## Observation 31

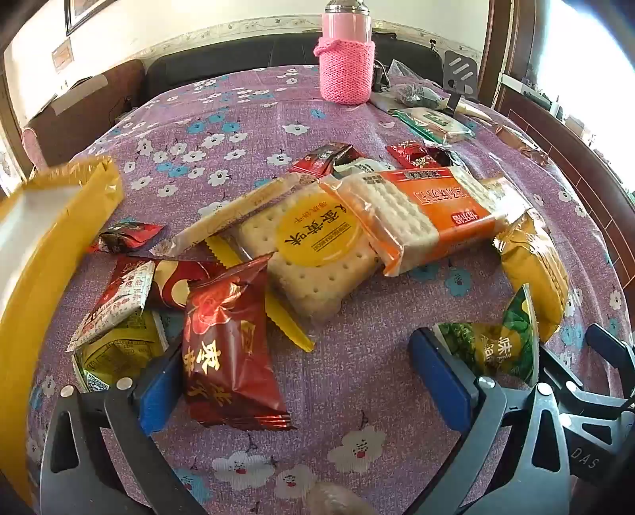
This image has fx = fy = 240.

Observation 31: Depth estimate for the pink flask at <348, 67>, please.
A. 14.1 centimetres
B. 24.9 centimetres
B
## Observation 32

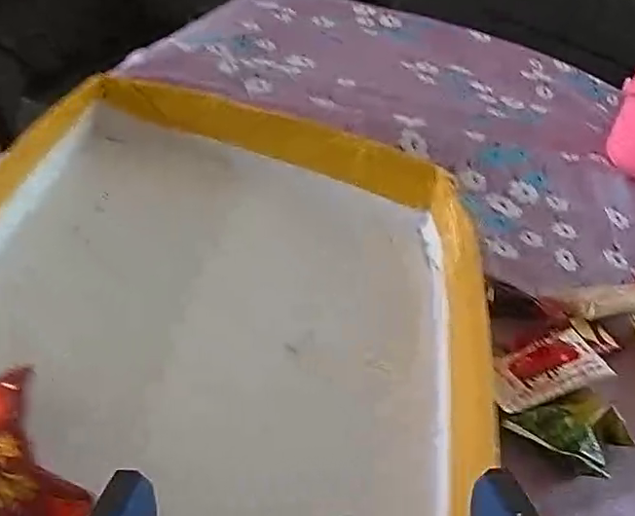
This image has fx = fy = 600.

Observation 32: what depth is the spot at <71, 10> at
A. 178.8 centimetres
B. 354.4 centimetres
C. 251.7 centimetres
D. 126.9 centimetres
D
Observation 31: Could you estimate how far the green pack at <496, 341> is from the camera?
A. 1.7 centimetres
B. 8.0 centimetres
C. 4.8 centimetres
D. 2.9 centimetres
B
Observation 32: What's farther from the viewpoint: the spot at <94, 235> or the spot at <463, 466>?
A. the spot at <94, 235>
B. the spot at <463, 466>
A
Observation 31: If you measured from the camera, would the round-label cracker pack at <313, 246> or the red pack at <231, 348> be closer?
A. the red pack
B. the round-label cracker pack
A
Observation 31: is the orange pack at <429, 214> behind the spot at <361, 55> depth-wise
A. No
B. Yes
A
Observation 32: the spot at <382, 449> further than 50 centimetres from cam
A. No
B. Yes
A
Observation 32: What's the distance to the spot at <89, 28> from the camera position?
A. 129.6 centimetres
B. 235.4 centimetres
A
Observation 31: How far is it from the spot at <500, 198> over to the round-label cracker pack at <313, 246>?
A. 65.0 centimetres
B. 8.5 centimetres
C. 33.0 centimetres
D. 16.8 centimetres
D
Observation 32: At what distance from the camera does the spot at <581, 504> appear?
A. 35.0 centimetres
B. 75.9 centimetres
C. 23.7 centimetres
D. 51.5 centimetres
C
